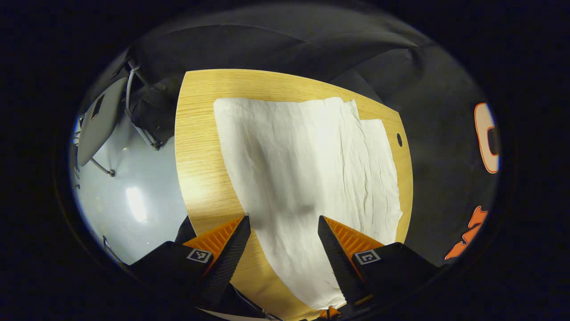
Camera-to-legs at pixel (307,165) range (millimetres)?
189 millimeters
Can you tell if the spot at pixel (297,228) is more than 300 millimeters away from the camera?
No
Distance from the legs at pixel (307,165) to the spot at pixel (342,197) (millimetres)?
91 millimeters
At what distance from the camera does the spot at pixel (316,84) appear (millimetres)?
226 millimeters
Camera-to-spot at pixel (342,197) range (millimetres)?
213 millimeters
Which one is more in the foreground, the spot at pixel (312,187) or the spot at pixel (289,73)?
The spot at pixel (312,187)
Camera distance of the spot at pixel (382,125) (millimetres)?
329 millimeters
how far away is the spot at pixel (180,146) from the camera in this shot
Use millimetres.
131 millimeters
